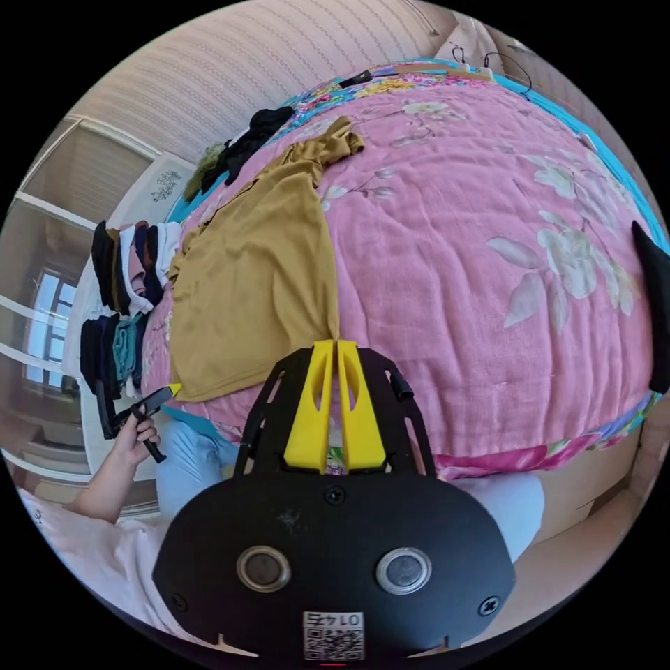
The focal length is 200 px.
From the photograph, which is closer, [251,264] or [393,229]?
[393,229]

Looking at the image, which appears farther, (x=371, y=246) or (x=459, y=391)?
(x=371, y=246)

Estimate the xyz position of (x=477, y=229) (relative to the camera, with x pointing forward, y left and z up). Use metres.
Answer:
(0.141, -0.139, 0.110)

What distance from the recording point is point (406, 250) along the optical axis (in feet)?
0.564

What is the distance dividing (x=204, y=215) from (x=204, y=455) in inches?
30.58

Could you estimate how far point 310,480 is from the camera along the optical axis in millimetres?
48

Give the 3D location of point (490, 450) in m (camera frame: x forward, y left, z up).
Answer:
(0.121, -0.135, -0.093)

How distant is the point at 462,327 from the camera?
0.138 meters

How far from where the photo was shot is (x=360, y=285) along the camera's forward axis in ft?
0.627

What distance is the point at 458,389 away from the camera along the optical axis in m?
0.135

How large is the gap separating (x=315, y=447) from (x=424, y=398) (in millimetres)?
118

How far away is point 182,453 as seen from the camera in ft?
1.191

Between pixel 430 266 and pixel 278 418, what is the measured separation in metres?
0.171

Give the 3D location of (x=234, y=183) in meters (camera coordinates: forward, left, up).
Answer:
(0.465, 0.331, 0.522)

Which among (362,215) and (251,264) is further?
(251,264)

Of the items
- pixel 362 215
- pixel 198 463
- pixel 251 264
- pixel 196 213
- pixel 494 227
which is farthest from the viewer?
pixel 196 213

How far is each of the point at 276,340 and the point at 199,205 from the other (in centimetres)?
94.3

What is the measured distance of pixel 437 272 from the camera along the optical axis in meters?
0.154

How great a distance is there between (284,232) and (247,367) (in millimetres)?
191

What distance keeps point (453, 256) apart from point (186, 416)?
594 millimetres

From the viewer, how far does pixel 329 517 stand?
3.9 centimetres

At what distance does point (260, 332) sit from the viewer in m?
0.238

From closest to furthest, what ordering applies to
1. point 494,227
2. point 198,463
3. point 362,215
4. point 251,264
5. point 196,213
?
point 494,227, point 362,215, point 251,264, point 198,463, point 196,213
